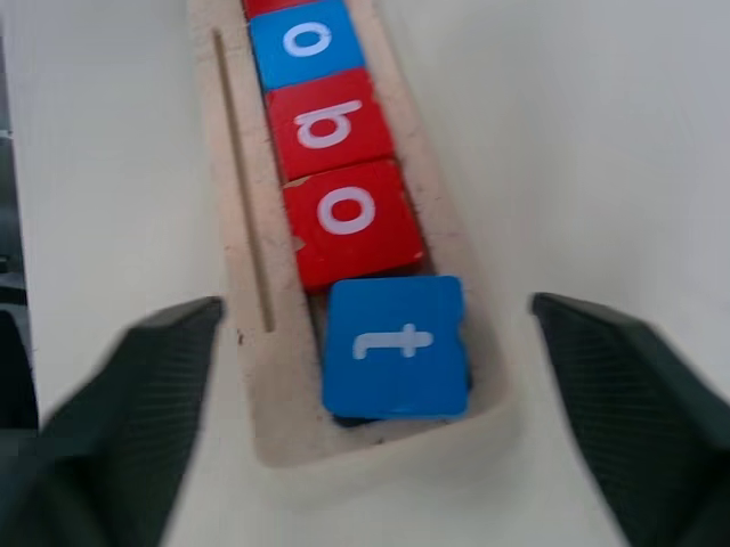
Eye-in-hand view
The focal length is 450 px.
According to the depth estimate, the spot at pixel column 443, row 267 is twelve centimetres from the camera.
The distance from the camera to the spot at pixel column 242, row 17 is fifteen centimetres.
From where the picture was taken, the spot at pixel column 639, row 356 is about seven centimetres away.
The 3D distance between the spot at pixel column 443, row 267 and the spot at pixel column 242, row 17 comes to eleven centimetres.
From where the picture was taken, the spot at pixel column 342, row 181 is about twelve centimetres away.
